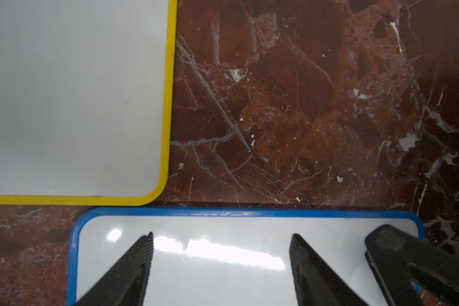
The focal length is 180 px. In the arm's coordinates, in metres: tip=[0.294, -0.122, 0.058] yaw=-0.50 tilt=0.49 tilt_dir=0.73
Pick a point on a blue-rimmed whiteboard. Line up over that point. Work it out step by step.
Blue-rimmed whiteboard: pixel (221, 256)
Where the gripper would land: (206, 210)
Gap right in the image ≈ 0.012 m
Gap up in the image ≈ -0.036 m
Image right, in the arm's axes = (cos(yaw), sin(yaw)) = (cos(-0.50), sin(-0.50)) = (0.878, -0.479)
Image up, in the arm's axes = (-sin(yaw), cos(yaw)) = (0.479, 0.878)
Move = gap right * image right + gap up * image up = 0.012 * (0.878, -0.479) + (-0.036) * (0.479, 0.878) = (-0.007, -0.037) m
Target = tip + move = (0.294, -0.122) + (-0.007, -0.037) = (0.287, -0.159) m
Length of the move = sqrt((-0.007)^2 + (-0.037)^2) = 0.038 m
Lined up before moving (within 0.02 m)? 0.038 >= 0.02, so no
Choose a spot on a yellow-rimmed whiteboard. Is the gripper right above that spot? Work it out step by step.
Yellow-rimmed whiteboard: pixel (66, 47)
Where the gripper would land: (206, 210)
Gap right in the image ≈ -0.095 m
Gap up in the image ≈ 0.110 m
Image right, in the arm's axes = (cos(yaw), sin(yaw)) = (cos(-0.50), sin(-0.50)) = (0.878, -0.479)
Image up, in the arm's axes = (-sin(yaw), cos(yaw)) = (0.479, 0.878)
Move = gap right * image right + gap up * image up = -0.095 * (0.878, -0.479) + 0.110 * (0.479, 0.878) = (-0.031, 0.142) m
Target = tip + move = (0.294, -0.122) + (-0.031, 0.142) = (0.263, 0.020) m
Length of the move = sqrt((-0.031)^2 + 0.142^2) = 0.145 m
Lined up (within 0.02 m)? 0.145 >= 0.02, so no
